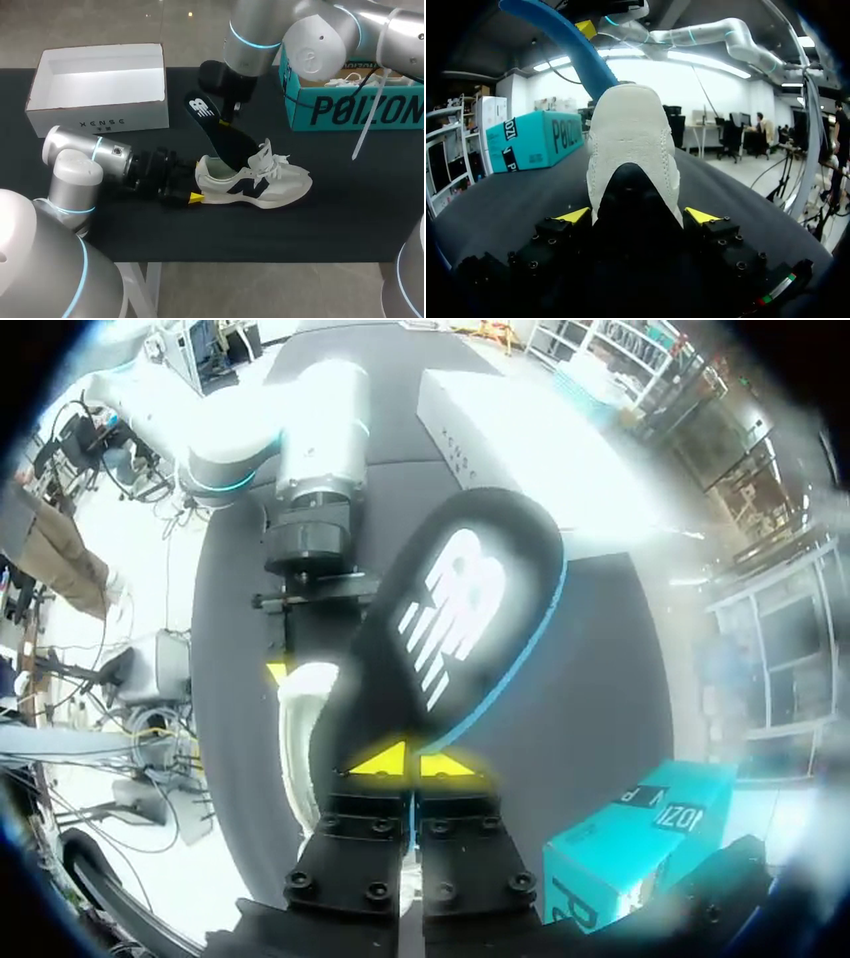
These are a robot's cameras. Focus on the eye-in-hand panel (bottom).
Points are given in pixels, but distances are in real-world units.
Q: Estimate the distance that separates the point at (x=544, y=801) and the point at (x=618, y=462).
A: 53.7 centimetres
Q: what's the real distance the point at (x=391, y=520) to the point at (x=380, y=763)
A: 31.7 centimetres
Q: From the camera, how far is the point at (x=380, y=763)?
A: 9.5 centimetres
